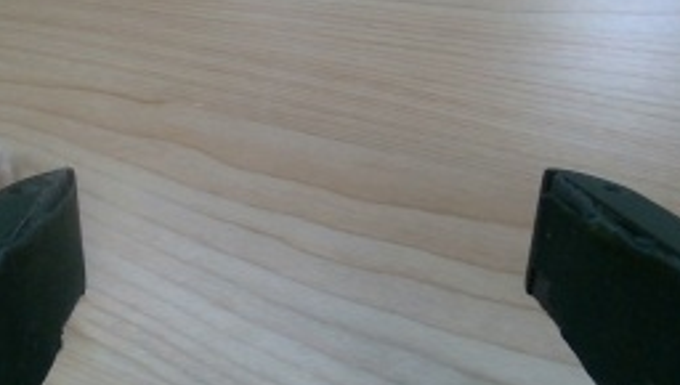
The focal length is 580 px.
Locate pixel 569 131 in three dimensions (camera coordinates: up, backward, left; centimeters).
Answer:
(1.8, -17.8, -6.6)

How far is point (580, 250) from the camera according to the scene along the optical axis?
0.09 m

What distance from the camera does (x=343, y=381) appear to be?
139 mm

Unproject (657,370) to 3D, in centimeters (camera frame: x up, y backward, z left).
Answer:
(-2.1, -7.6, -3.7)

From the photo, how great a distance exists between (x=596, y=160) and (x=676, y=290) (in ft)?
0.35

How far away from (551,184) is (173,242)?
0.354 feet

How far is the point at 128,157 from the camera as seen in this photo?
0.18 metres

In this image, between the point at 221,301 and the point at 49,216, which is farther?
the point at 221,301

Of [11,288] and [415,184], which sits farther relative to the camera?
[415,184]

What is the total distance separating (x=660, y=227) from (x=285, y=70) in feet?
0.48

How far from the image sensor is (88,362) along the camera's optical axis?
14.5 cm

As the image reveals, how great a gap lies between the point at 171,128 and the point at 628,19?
157 millimetres

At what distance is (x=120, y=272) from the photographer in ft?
0.53

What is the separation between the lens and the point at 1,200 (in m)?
0.08

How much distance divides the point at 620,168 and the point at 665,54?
50mm

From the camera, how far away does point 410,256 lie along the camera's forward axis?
0.516 feet

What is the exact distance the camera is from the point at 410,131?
183 millimetres

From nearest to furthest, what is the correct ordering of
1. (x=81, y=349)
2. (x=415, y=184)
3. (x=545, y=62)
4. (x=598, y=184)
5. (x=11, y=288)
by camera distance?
(x=11, y=288) < (x=598, y=184) < (x=81, y=349) < (x=415, y=184) < (x=545, y=62)

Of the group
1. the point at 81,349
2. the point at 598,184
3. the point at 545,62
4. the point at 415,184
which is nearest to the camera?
the point at 598,184

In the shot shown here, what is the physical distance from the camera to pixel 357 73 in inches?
7.86

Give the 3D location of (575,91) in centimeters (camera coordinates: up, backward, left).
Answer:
(3.1, -18.7, -7.1)

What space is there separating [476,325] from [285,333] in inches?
1.83

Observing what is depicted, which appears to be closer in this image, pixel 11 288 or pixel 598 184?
pixel 11 288
